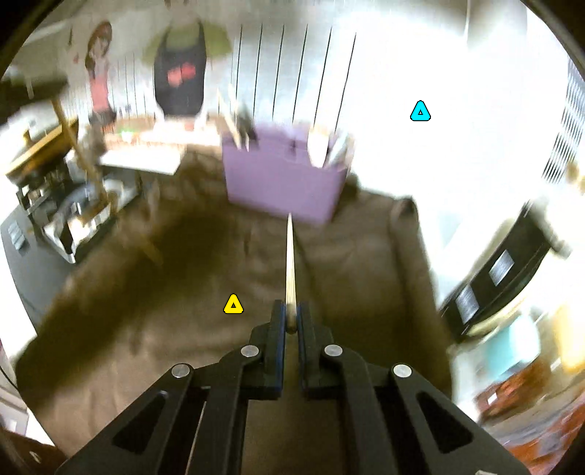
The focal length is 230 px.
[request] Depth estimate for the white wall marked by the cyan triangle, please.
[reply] Somewhere near 285 millimetres.
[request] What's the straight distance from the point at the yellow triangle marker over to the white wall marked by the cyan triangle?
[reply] About 413 millimetres apart.
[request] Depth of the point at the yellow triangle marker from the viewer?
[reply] 234 millimetres, roughly.
